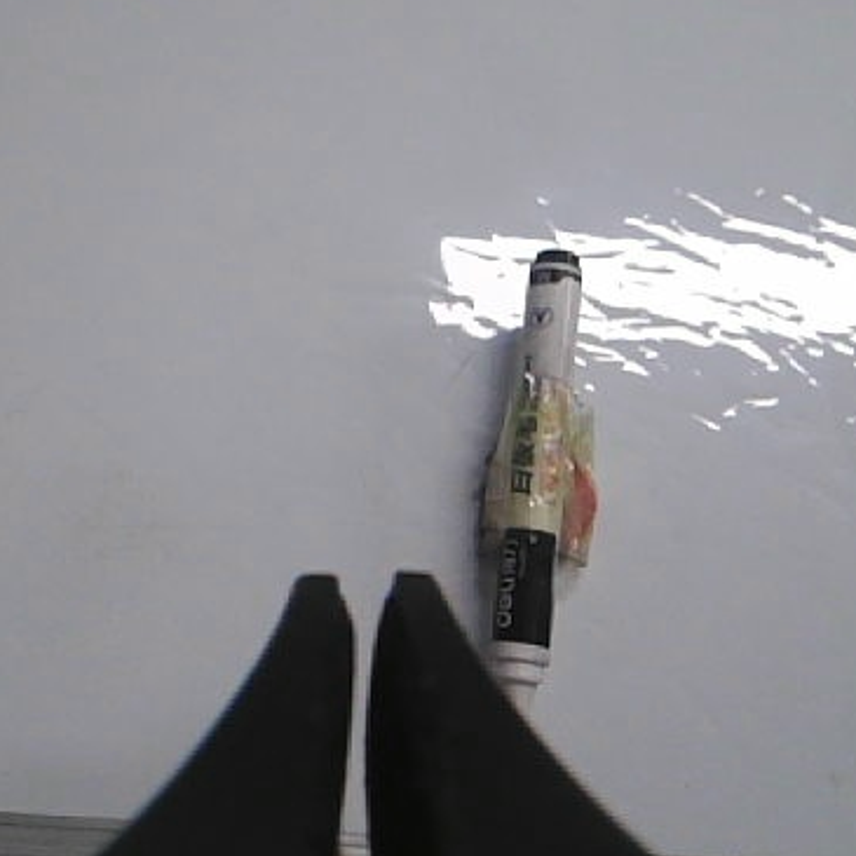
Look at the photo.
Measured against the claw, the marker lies right.
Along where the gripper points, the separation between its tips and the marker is 20 cm.
